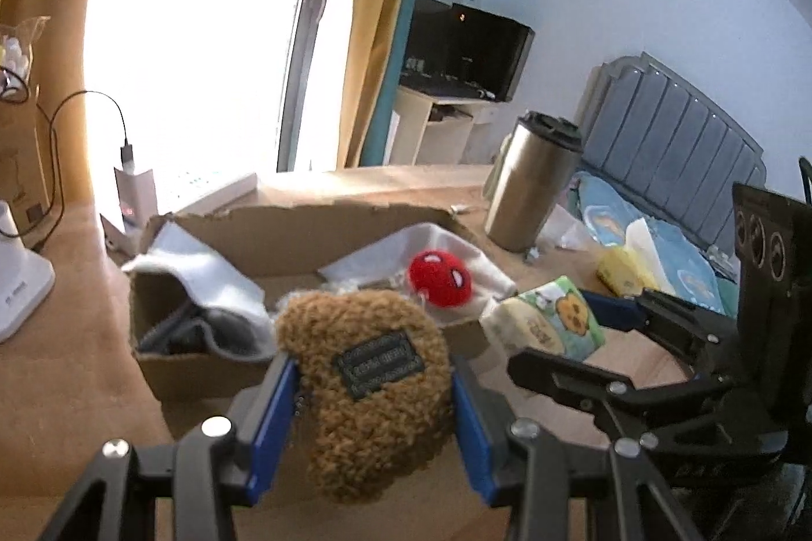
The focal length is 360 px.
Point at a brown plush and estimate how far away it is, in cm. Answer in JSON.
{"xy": [372, 440], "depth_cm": 8.7}
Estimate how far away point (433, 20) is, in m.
1.370
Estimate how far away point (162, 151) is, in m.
1.057
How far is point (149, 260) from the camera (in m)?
0.176
